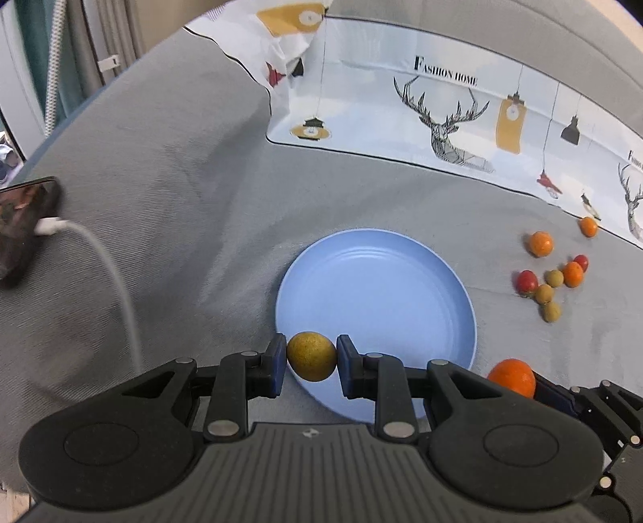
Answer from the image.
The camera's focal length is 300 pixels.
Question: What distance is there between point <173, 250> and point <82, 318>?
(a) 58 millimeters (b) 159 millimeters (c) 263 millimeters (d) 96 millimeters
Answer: d

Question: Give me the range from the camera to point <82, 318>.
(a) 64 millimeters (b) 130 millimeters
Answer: b

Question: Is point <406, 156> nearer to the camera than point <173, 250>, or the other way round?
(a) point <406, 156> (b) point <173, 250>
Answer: b

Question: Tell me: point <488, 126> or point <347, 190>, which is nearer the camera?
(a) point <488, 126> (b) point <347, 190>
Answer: b

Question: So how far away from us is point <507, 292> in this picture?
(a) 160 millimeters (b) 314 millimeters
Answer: b

